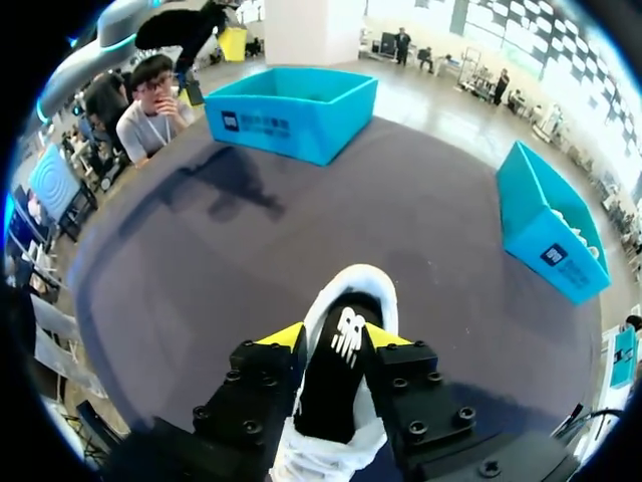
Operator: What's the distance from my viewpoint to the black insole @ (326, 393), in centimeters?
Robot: 17.9 cm.
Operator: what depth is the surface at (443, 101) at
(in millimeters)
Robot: 3079 mm.
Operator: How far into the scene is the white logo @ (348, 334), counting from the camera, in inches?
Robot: 8.0 in.
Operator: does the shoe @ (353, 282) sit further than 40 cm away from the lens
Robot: No.
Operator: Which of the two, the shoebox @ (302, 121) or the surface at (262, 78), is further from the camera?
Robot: The surface at (262, 78).
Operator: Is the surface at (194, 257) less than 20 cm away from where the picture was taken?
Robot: No.
